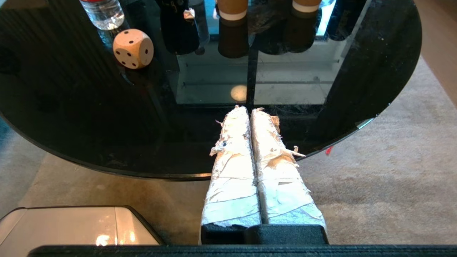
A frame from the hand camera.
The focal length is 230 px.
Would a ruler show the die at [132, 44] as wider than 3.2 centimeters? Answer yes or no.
yes
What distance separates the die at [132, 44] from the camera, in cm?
36.7 centimeters or so.
